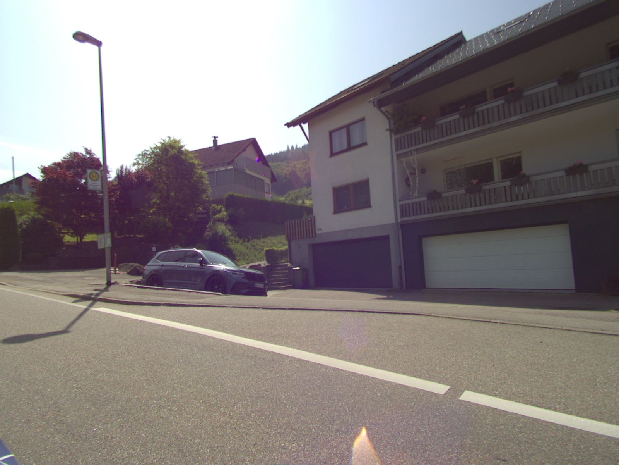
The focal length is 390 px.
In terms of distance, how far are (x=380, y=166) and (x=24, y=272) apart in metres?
18.2

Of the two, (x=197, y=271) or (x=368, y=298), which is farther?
(x=368, y=298)

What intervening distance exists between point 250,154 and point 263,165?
9.23ft

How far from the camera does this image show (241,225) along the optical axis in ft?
106

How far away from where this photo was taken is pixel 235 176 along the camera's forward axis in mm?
37438

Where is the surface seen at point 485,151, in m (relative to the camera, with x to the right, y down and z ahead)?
(6.73, -3.03, 15.38)

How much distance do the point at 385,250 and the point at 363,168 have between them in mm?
3683

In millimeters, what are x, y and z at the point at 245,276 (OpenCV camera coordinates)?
(-1891, 1237, 11218)

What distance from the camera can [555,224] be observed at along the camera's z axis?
12.7m

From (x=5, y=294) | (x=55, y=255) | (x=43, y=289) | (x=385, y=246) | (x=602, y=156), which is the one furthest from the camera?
(x=55, y=255)

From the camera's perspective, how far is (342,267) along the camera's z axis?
18.9m

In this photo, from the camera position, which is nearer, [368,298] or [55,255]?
[368,298]

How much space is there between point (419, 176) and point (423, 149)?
1618 millimetres

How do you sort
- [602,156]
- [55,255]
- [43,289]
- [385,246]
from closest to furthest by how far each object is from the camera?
[43,289] < [602,156] < [385,246] < [55,255]

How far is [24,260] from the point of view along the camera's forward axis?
21.9m

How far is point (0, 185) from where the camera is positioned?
208ft

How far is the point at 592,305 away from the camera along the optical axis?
33.4 feet

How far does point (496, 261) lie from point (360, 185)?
6.80 m

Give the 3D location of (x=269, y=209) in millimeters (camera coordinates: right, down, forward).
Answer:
(-3853, -2171, 36527)

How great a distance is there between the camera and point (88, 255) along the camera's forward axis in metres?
24.2

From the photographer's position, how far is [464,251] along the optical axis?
14728 mm

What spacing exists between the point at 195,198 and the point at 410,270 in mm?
17746

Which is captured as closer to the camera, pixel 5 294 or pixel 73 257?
pixel 5 294
